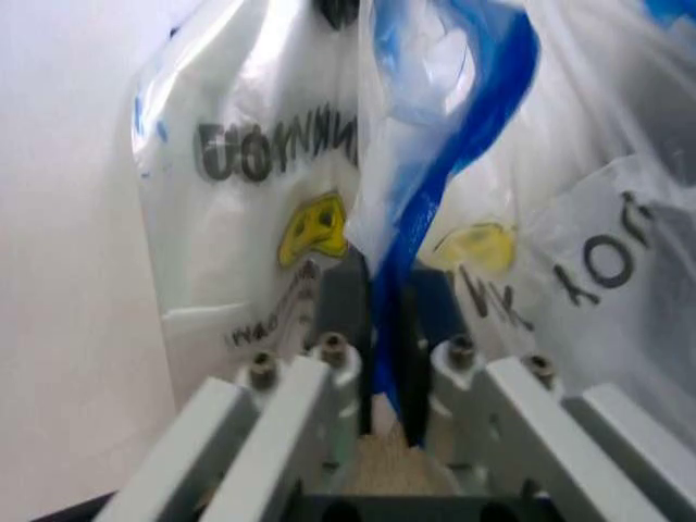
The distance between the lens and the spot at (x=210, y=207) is 11.3 inches.
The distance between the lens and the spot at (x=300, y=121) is 11.8 inches.
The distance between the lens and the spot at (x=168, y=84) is 9.8 inches.
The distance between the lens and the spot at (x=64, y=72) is 9.7 inches.
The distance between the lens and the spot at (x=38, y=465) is 15.2 inches.
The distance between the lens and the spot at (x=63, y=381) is 13.9 inches.
